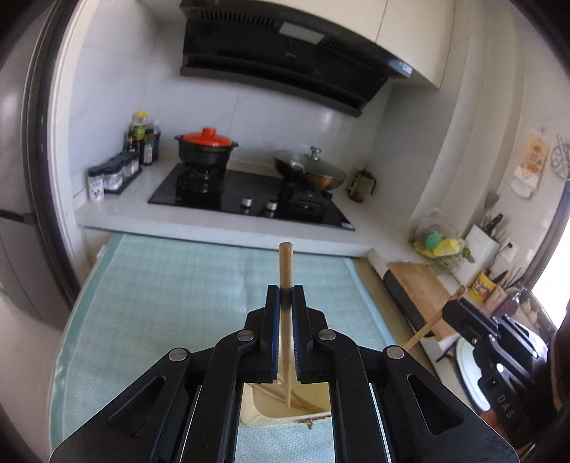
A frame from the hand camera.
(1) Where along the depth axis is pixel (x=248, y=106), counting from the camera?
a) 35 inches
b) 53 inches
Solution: a
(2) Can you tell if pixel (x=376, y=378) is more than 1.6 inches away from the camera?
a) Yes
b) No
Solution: a
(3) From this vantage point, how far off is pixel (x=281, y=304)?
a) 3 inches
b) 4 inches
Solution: b
